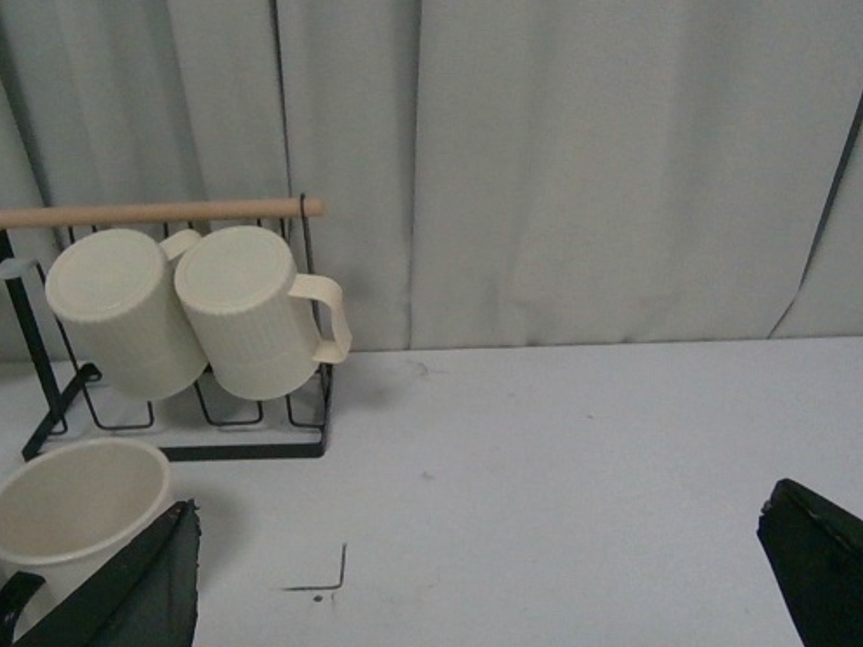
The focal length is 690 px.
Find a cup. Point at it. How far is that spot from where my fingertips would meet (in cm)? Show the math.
Where the fingertips would meet: pixel (450, 505), depth ≈ 10.0 cm
Cup: pixel (243, 294), depth ≈ 42.3 cm
Ahead = object depth − fingertip depth = 42.3 − 10.0 = 32.3 cm
Right of the fingertips ≈ -10.1 cm
Down from the fingertips ≈ -5.7 cm
Total distance = √(ahead² + right² + down²) = √(32.3² + (-10.1)² + (-5.7)²) = 34.3 cm
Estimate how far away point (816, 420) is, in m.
0.546
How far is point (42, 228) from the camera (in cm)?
51.8
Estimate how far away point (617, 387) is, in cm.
59.3
